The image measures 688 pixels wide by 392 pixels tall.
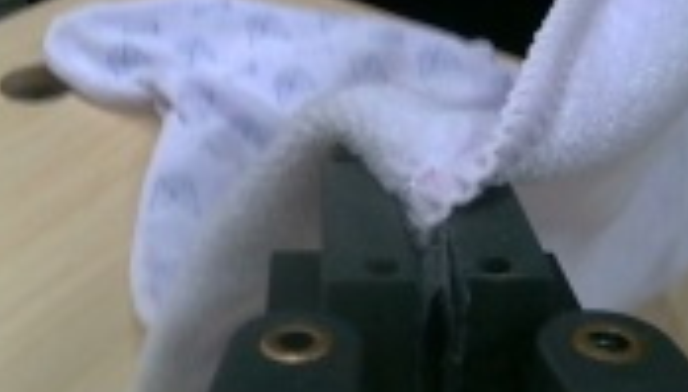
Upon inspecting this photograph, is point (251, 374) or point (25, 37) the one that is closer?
point (251, 374)

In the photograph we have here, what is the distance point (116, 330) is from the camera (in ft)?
1.336

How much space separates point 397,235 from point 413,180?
0.060ft

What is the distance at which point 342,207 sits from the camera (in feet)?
0.314

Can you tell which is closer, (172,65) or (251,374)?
(251,374)

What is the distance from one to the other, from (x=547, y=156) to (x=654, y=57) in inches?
1.37

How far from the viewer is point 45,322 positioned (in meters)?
0.405

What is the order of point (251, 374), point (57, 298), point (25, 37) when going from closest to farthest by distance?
point (251, 374)
point (57, 298)
point (25, 37)

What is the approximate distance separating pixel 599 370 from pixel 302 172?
0.218 feet

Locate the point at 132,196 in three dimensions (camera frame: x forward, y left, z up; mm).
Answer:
(485, 120, 0)

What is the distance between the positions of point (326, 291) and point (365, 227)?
12 mm

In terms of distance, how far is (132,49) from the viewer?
570 mm

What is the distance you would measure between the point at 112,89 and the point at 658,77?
45.0cm

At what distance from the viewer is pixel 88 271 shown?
1.427 ft

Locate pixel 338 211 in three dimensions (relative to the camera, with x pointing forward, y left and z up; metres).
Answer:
(0.094, 0.001, -0.002)

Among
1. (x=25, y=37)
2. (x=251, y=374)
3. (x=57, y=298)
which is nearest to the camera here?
(x=251, y=374)

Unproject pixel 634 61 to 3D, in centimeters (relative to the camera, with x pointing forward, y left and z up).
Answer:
(15.4, -5.2, 2.4)

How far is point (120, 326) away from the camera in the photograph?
1.341 feet

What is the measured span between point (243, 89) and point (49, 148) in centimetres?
12.1

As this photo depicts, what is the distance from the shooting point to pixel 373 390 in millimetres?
82

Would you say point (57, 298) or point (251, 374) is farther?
point (57, 298)

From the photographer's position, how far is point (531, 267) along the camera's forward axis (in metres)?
0.082

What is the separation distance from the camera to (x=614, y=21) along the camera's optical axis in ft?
0.536
